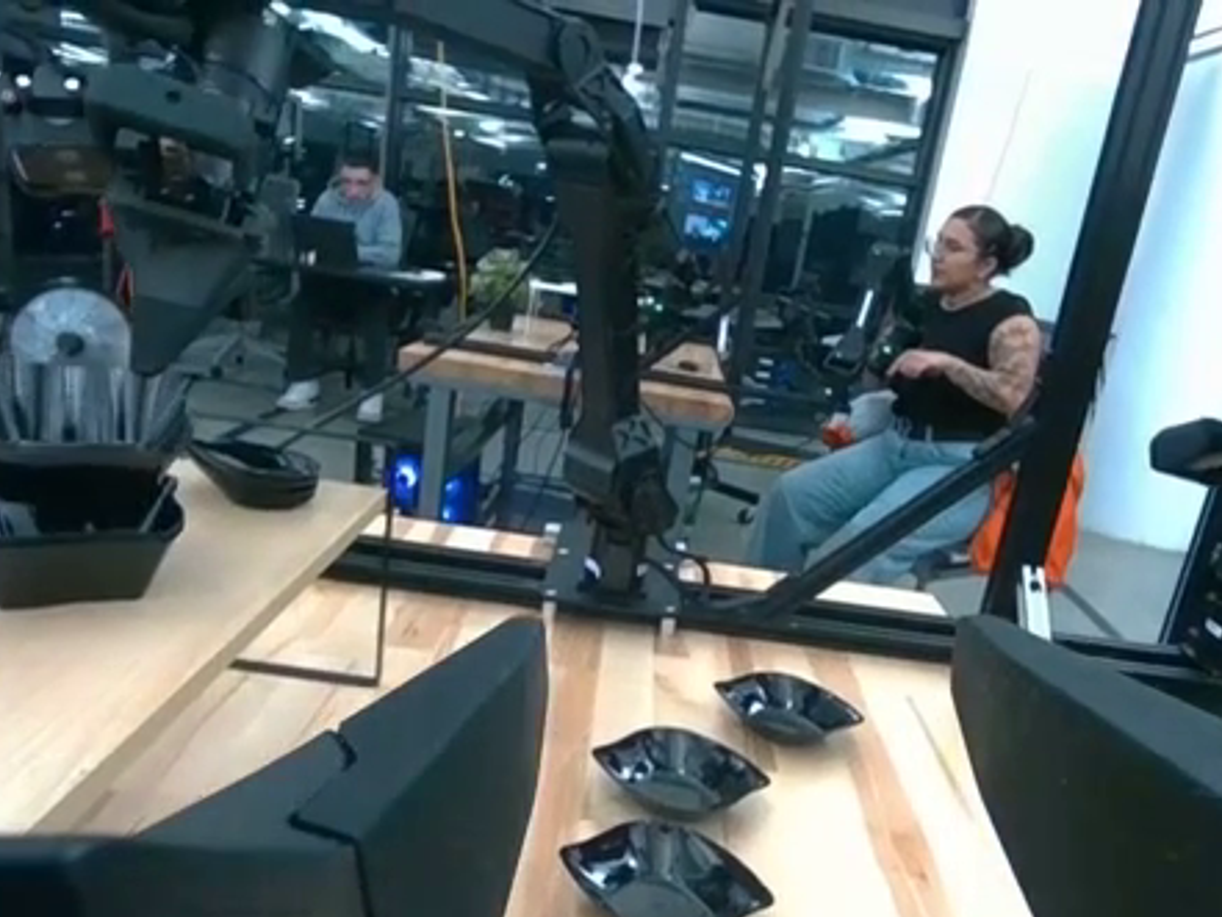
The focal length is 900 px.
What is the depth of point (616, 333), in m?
0.713
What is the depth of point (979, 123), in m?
4.101
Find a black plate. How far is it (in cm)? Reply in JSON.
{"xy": [652, 871], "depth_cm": 46.8}
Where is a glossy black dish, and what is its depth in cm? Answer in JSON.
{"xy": [48, 552], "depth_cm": 37.1}
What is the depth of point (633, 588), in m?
0.819
